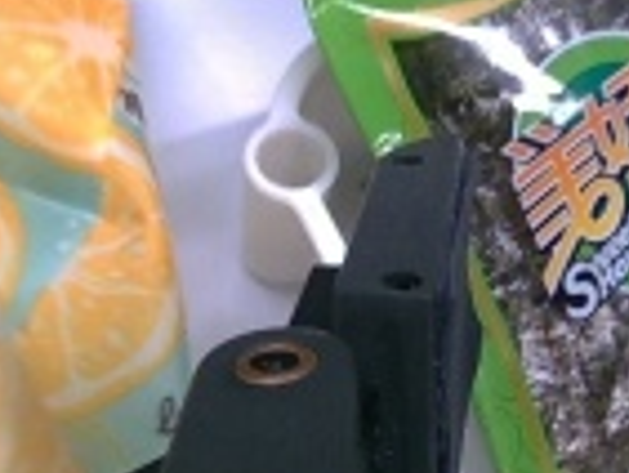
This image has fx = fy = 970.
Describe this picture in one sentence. A black gripper part reaches in between a packet printed with orange slices and a green-edged packet with dark contents or print, with a white ring-shaped part behind it on a pale surface.
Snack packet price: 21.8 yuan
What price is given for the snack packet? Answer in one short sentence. The price given is 21.8 yuan.
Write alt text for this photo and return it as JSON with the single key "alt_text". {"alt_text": "Close-up of a black gripper between two colorful packets, with a white ring-shaped part on a pale surface"}
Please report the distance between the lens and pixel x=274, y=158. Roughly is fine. Approximately 18 centimetres
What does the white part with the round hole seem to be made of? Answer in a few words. White plastic, it seems
